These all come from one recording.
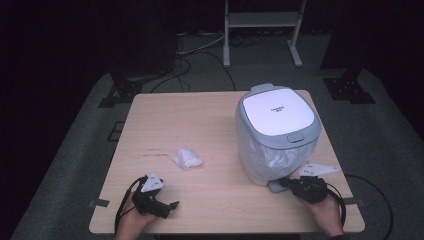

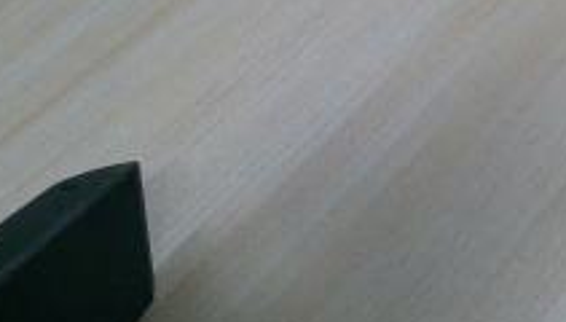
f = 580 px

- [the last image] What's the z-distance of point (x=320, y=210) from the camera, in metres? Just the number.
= 0.106
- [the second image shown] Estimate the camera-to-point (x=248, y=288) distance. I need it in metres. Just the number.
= 0.102
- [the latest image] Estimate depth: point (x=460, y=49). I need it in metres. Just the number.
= 0.116
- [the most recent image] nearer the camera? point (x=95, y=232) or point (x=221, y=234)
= point (x=95, y=232)
